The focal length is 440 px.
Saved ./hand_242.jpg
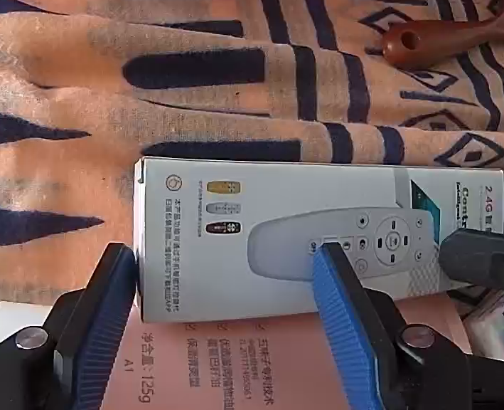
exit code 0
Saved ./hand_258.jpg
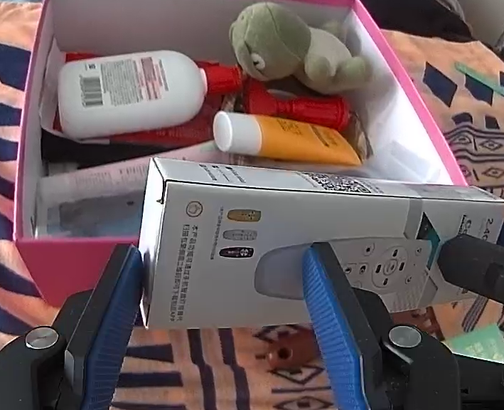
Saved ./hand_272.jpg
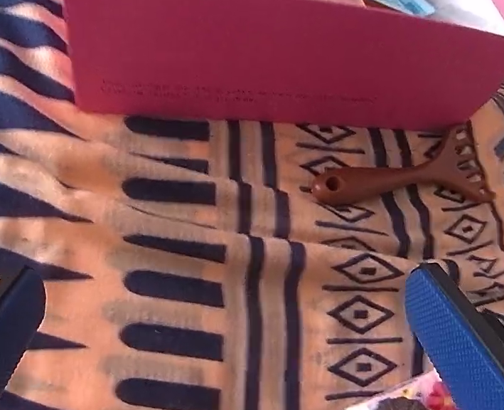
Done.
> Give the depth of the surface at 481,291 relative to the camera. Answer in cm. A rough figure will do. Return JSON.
{"value_cm": 27}
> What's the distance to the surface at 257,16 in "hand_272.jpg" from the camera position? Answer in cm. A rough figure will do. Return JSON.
{"value_cm": 20}
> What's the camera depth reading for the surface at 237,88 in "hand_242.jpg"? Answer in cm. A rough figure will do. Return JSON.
{"value_cm": 17}
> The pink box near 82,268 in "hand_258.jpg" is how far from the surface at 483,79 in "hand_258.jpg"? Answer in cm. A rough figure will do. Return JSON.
{"value_cm": 61}
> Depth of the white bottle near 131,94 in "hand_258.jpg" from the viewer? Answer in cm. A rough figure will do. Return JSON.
{"value_cm": 32}
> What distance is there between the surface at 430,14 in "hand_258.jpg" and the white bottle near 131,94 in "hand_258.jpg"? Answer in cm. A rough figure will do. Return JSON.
{"value_cm": 61}
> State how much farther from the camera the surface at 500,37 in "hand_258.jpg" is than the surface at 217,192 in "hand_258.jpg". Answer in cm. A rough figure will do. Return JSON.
{"value_cm": 154}
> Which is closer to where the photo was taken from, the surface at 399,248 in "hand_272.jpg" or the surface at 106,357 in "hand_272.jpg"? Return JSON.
{"value": "surface at 106,357 in \"hand_272.jpg\""}
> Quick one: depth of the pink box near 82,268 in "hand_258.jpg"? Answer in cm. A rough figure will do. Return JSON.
{"value_cm": 23}
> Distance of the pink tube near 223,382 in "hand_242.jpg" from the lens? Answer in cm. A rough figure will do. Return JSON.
{"value_cm": 12}
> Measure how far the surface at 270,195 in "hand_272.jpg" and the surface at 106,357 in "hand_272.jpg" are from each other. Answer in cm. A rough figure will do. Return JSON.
{"value_cm": 13}
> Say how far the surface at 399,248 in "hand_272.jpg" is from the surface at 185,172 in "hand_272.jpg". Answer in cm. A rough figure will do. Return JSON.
{"value_cm": 14}
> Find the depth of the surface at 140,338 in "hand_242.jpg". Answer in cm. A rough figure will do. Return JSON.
{"value_cm": 12}
